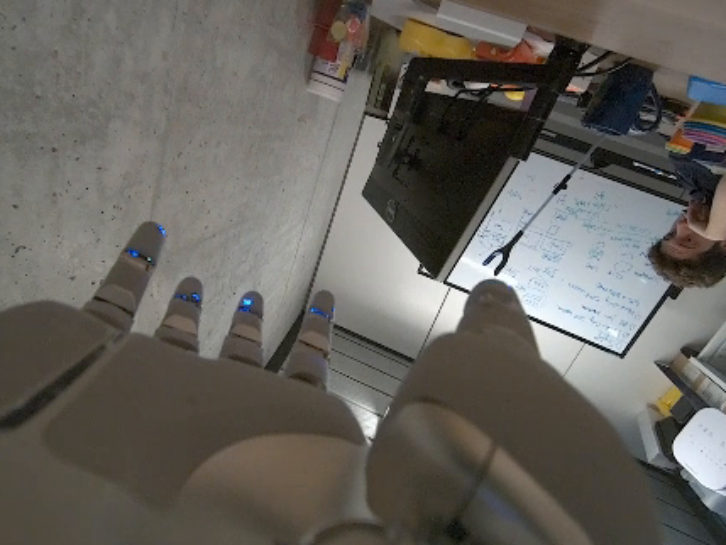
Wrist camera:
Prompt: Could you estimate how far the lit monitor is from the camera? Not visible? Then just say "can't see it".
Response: can't see it

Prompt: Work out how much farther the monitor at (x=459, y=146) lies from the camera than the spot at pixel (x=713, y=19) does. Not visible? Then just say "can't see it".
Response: 509mm.

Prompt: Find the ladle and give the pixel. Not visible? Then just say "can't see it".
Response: can't see it

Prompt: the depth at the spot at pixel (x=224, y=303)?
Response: 1044mm.

